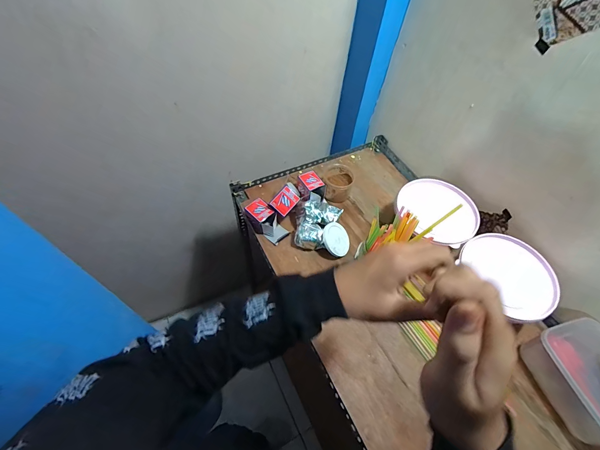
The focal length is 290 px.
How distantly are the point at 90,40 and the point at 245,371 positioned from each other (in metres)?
1.34

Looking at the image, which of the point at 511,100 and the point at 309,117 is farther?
the point at 309,117

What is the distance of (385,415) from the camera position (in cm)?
55.2

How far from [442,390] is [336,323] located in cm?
43.5

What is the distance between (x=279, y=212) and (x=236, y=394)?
1071 millimetres

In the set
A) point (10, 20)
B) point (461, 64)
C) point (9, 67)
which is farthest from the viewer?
point (461, 64)

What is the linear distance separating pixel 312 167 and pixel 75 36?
1.991 feet

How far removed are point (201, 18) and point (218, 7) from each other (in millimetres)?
46

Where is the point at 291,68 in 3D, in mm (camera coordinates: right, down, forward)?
(-22, -435, 815)

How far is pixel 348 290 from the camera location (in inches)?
12.73

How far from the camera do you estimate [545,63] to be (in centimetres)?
51.6

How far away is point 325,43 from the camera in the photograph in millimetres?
798

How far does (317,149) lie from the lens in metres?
1.08

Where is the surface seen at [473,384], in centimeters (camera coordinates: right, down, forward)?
(11.6, 10.6, 19.5)

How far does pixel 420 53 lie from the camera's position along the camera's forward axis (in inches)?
28.97

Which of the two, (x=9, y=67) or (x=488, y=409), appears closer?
(x=488, y=409)

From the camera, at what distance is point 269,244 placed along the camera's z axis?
0.75 metres

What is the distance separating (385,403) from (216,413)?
1.09m

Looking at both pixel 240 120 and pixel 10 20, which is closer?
pixel 10 20

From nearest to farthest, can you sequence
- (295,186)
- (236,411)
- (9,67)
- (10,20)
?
1. (10,20)
2. (9,67)
3. (295,186)
4. (236,411)

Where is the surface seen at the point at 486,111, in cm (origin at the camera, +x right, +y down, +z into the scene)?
(40.5, -24.5, 63.4)

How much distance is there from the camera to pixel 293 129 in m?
0.95

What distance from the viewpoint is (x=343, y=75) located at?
0.91 meters
